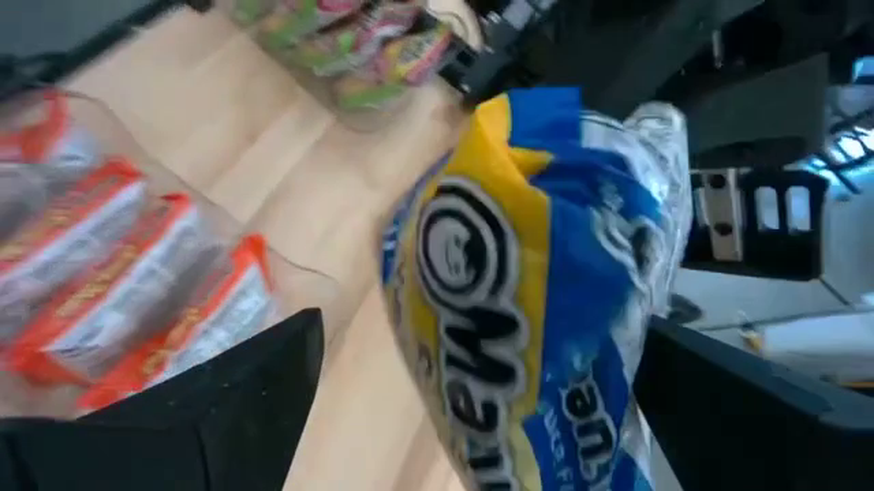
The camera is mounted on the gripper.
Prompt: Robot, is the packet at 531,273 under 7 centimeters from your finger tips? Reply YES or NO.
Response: YES.

